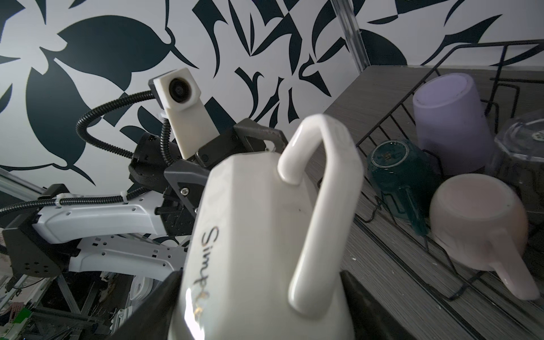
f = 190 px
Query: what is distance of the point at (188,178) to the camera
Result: 155mm
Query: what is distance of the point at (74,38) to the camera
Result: 451mm
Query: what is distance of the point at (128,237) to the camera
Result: 399mm
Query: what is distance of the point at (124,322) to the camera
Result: 63mm
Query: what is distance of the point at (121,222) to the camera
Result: 305mm
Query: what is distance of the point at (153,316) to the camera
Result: 68mm
